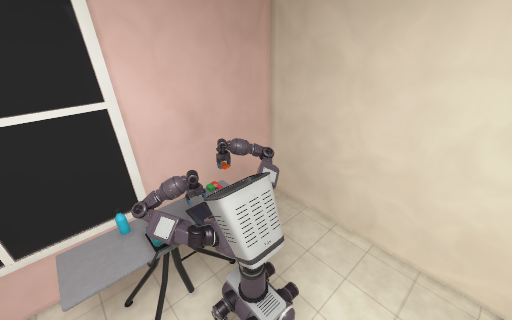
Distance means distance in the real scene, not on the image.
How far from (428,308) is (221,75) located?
2854 mm

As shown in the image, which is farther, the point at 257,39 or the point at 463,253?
the point at 257,39

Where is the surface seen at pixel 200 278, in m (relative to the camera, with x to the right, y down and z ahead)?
(-0.543, 1.159, 2.217)

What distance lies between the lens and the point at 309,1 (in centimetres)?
215.9

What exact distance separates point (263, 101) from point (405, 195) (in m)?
1.866

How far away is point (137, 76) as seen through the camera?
1.872 metres

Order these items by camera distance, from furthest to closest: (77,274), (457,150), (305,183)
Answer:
(305,183)
(457,150)
(77,274)

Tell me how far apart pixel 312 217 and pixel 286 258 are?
0.739 meters

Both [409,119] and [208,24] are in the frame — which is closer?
[409,119]

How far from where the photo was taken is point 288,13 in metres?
2.367

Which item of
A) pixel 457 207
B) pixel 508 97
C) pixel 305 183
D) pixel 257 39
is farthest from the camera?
pixel 305 183

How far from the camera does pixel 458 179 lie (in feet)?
5.732

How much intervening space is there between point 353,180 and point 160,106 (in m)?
2.084

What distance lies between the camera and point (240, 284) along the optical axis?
4.961 feet

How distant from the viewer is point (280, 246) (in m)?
1.212

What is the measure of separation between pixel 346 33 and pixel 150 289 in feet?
9.672

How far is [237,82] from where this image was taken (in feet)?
8.364

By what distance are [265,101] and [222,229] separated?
2.115 meters

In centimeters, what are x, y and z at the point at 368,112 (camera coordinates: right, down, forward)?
(103.6, -43.8, 208.8)

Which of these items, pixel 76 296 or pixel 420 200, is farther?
pixel 420 200

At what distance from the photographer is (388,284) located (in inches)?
83.17

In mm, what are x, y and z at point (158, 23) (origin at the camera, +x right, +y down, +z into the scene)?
(-794, -1112, 1846)

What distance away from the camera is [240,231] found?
3.523 ft
